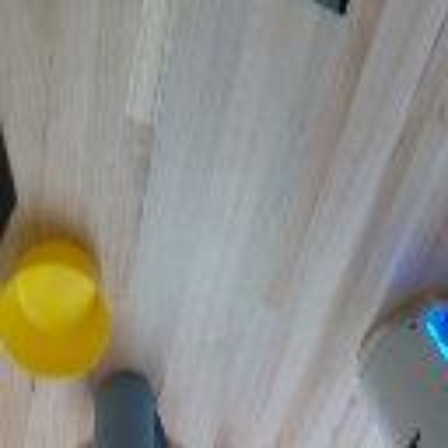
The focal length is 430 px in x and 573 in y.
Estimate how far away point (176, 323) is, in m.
0.554
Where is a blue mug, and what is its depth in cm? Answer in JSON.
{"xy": [127, 418], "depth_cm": 51.8}
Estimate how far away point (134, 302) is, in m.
0.520
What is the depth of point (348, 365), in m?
0.637
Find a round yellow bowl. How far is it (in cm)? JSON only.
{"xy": [54, 309], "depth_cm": 47.8}
